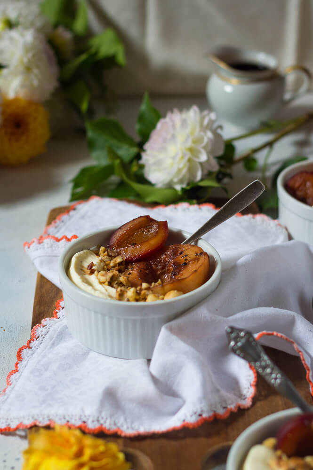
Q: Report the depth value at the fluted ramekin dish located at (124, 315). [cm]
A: 41.7 centimetres.
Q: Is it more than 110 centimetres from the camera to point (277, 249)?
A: Nope.
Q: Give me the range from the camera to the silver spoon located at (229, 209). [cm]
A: 48.4 centimetres.
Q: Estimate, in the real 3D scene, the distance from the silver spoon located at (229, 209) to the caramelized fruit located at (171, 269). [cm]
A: 6.3 centimetres.
